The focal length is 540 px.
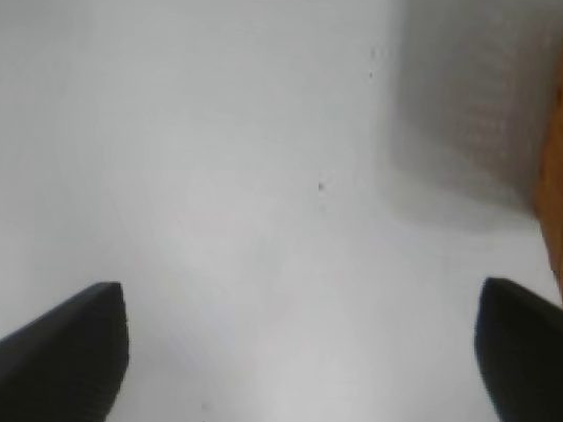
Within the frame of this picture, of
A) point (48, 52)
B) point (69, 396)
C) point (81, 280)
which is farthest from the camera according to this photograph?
point (81, 280)

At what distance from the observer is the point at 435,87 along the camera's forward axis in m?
0.29

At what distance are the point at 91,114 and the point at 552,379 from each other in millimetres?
255

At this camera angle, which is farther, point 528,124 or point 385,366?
point 385,366

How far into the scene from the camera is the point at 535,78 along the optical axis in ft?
0.96

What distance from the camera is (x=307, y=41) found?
28.2cm

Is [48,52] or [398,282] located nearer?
[48,52]

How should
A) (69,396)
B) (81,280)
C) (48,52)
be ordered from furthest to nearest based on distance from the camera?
(81,280)
(48,52)
(69,396)

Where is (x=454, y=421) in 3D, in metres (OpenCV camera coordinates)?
(0.118, 0.143, 0.365)

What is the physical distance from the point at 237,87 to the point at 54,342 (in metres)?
0.21

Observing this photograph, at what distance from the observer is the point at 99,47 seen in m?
0.28

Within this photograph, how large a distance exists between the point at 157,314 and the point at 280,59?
164 millimetres

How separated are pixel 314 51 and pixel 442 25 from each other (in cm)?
6.9

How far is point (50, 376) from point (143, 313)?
0.779ft

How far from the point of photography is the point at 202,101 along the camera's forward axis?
0.29 metres

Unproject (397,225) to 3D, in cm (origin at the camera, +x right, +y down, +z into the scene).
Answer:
(6.8, 0.8, 31.5)

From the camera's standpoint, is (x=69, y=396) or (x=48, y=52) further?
(x=48, y=52)

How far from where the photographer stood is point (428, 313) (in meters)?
0.34

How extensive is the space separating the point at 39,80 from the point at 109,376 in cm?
21.1

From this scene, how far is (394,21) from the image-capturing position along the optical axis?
0.28 metres

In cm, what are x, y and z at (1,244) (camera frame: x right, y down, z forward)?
(-15.3, 1.8, 30.5)

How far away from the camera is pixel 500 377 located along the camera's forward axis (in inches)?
4.38

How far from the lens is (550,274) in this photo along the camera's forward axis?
331 millimetres
